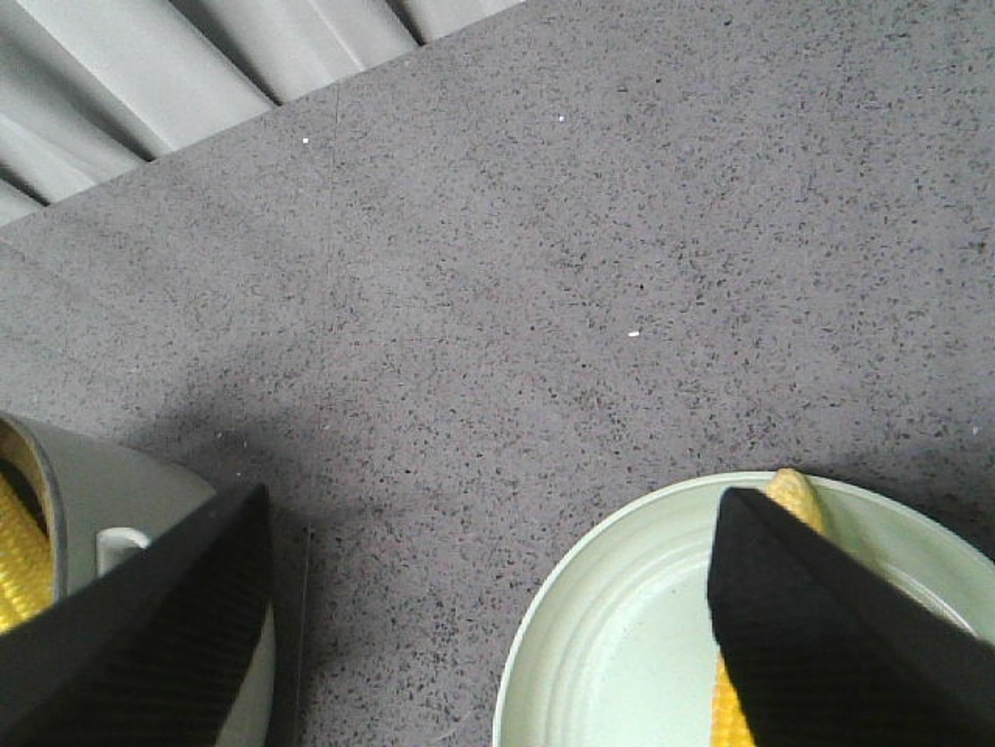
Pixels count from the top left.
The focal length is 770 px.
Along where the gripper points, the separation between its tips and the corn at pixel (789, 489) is 13 cm.
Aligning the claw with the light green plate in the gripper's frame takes 4 cm right and 15 cm down.
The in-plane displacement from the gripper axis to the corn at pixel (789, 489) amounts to 10 cm right and 7 cm down.
